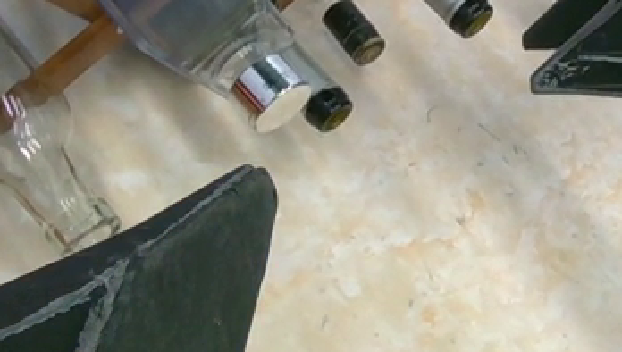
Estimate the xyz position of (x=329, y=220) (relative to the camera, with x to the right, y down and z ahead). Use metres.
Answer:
(0.015, 0.029, 0.536)

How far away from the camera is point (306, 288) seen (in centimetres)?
50.1

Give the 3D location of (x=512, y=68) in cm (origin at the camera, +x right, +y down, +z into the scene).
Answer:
(18.7, -9.9, 70.0)

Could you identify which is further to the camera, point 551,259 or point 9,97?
point 551,259

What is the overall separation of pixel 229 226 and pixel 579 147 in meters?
0.59

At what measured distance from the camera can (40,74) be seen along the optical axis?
17.22 inches

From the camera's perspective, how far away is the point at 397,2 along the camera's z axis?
27.68 inches

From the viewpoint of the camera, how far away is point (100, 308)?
94mm

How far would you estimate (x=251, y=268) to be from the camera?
14.5 centimetres

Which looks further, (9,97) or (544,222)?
(544,222)

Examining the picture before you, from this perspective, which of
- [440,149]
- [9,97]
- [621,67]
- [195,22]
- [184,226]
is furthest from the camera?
[440,149]

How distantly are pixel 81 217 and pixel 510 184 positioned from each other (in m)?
0.34

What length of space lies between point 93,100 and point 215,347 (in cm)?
43.2

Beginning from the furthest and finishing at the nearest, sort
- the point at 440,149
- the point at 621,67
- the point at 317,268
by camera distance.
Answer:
1. the point at 440,149
2. the point at 317,268
3. the point at 621,67

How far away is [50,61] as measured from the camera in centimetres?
44.7

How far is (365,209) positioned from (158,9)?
22.8 centimetres

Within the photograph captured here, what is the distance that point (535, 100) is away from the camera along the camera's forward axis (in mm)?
683

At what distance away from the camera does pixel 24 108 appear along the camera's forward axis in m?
0.41

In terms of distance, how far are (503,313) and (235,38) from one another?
0.921ft

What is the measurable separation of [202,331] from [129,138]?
0.42 m

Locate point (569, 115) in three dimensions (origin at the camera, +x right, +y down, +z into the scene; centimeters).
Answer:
(23.8, -5.4, 68.8)

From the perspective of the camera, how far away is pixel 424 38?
2.241ft

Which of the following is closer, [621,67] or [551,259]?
[621,67]
